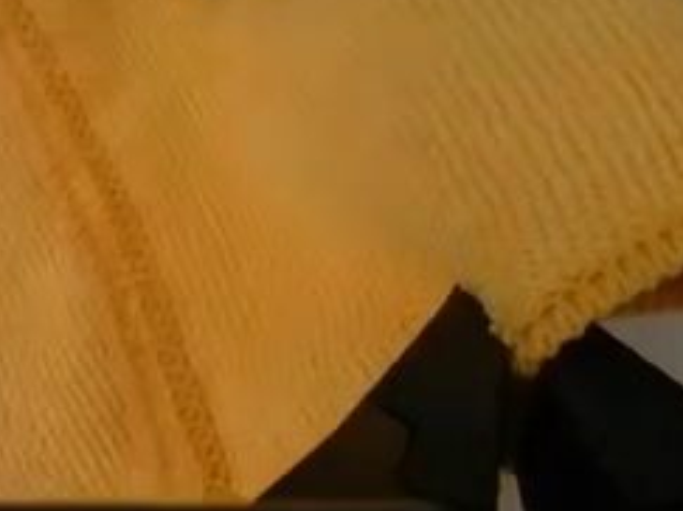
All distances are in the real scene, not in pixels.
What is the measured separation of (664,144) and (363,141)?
43 mm

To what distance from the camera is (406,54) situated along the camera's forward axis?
0.120 metres

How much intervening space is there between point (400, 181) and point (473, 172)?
0.041 feet

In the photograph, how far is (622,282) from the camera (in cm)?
9.2

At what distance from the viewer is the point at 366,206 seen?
0.403 ft

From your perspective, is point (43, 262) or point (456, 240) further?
point (43, 262)

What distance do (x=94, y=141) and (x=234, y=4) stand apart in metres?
0.040

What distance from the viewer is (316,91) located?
0.437ft

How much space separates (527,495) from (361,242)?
0.043 meters

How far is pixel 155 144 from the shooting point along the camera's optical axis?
168mm

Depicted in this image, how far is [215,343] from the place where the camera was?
0.500 ft

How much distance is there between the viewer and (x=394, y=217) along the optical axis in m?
0.117

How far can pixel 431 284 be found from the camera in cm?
11.2

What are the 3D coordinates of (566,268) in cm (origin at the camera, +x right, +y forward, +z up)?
(2.4, 9.4, -0.1)

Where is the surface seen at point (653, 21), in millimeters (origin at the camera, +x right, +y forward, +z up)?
(37, 102, 27)

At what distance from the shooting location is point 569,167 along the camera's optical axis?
99 millimetres

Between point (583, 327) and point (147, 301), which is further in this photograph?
point (147, 301)

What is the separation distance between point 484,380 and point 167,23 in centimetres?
11.6

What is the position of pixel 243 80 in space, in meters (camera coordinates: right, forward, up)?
(-0.016, 0.152, 0.029)

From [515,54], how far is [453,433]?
5.6 centimetres

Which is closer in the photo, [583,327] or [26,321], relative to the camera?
[583,327]
